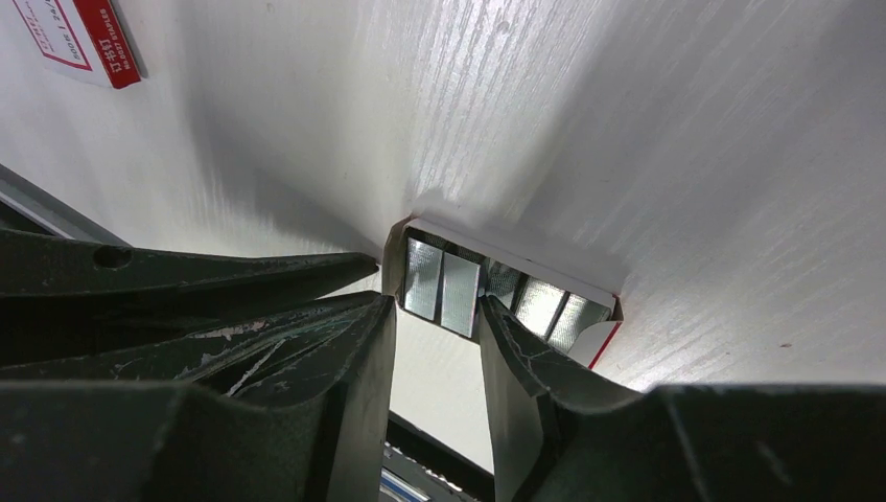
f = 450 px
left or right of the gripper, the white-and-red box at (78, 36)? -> left
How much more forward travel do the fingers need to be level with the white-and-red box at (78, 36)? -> ~64 millimetres
